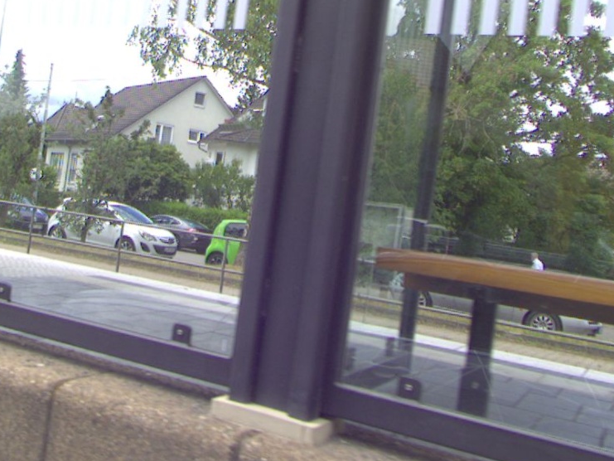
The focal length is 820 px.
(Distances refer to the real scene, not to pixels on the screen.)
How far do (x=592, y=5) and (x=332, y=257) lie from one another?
0.86 m

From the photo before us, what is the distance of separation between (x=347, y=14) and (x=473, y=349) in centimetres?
284

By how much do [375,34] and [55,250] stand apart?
16.2 meters

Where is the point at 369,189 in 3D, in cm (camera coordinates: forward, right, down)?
(225, 16, -11)

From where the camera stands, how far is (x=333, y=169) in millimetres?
2226

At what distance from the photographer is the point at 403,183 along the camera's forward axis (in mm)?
2343

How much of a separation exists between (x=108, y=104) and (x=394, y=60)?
16864mm

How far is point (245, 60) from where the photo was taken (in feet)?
52.1

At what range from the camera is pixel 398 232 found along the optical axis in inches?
90.7

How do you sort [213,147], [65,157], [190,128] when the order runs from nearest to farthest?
1. [213,147]
2. [190,128]
3. [65,157]

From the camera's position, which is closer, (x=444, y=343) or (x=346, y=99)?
(x=346, y=99)

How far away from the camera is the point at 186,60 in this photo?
1895cm

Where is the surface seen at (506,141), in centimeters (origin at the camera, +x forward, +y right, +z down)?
(2952, 674, -300)

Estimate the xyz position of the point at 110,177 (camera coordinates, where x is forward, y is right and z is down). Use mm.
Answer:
(19083, -4692, -1217)

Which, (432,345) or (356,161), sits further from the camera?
(432,345)

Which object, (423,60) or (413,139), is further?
(413,139)

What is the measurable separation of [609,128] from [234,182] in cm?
3978

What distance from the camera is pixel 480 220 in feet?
122

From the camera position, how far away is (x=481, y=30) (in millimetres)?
2125

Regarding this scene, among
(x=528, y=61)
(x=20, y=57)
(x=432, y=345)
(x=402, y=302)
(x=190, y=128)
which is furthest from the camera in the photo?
(x=20, y=57)

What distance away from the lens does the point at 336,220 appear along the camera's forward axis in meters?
2.18

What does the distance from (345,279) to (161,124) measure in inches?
2210

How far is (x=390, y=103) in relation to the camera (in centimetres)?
221
